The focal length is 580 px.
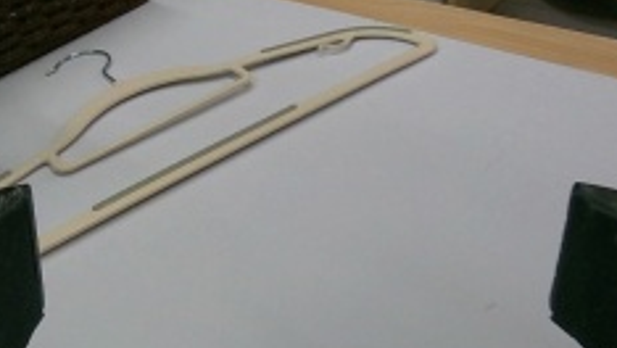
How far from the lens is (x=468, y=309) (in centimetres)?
26.3

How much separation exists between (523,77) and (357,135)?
13.0 centimetres

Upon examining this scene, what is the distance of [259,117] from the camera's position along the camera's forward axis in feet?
1.260

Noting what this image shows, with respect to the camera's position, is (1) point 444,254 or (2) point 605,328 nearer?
(2) point 605,328

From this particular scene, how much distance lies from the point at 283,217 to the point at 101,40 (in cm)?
27.9

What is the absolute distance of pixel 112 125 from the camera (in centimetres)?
38.4

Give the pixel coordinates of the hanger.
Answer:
[146,93]

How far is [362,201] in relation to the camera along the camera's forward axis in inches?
12.54

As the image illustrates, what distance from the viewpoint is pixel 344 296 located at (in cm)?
27.0

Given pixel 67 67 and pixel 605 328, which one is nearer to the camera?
pixel 605 328

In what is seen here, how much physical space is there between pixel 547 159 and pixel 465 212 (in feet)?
0.220

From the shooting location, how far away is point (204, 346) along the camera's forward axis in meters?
0.250

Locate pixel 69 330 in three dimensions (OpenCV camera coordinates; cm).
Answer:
(-11.1, 7.3, 25.6)

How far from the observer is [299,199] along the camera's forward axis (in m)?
0.321

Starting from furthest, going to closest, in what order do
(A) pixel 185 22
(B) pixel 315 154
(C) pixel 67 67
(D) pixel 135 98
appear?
(A) pixel 185 22
(C) pixel 67 67
(D) pixel 135 98
(B) pixel 315 154

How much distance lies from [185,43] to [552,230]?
0.315 m

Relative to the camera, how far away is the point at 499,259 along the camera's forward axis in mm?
285

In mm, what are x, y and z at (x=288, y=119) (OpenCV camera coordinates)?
(-14, -35, 377)
